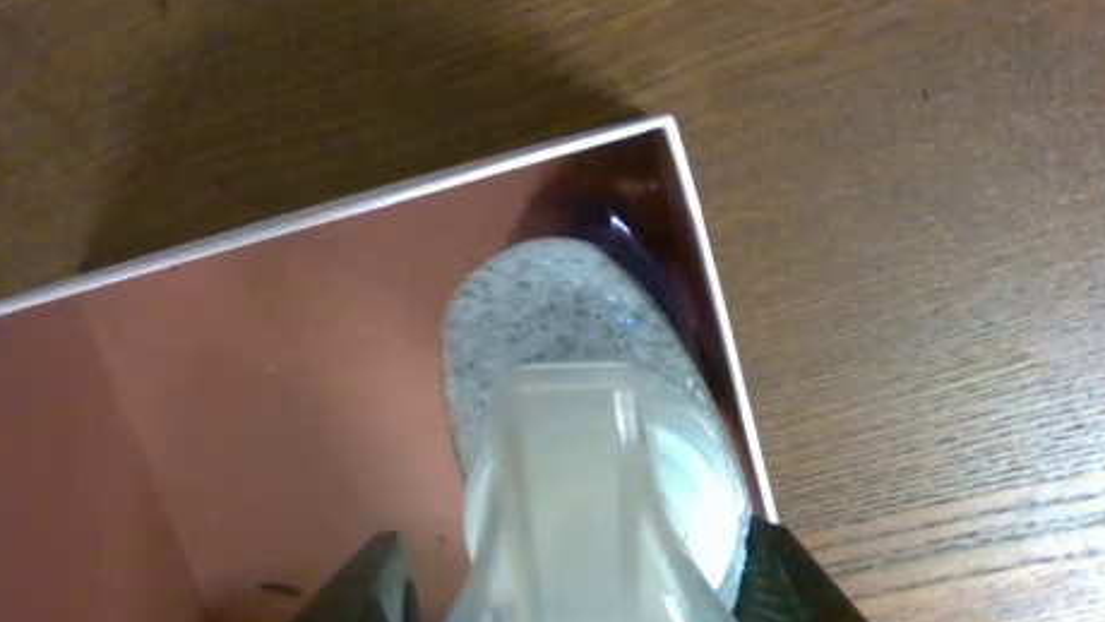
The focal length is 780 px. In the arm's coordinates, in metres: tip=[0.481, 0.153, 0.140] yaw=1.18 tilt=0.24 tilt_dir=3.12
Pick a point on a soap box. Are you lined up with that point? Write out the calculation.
Soap box: at (126, 447)
Going straight down, the gripper lands at: (588, 307)
Gap right in the picture: about -0.150 m
Gap up in the picture: about -0.050 m
Picture right, in the arm's axes = (cos(yaw), sin(yaw)) = (cos(1.18), sin(1.18)) = (0.381, 0.925)
Picture up, in the arm's axes = (-sin(yaw), cos(yaw)) = (-0.925, 0.381)
Move = gap right * picture right + gap up * picture up = -0.150 * (0.381, 0.925) + (-0.050) * (-0.925, 0.381) = (-0.011, -0.158) m
Goal = tip + move = (0.481, 0.153) + (-0.011, -0.158) = (0.470, -0.005) m
Length of the move = sqrt((-0.011)^2 + (-0.158)^2) = 0.158 m
Lined up (within 0.02 m)? 0.158 >= 0.02, so no
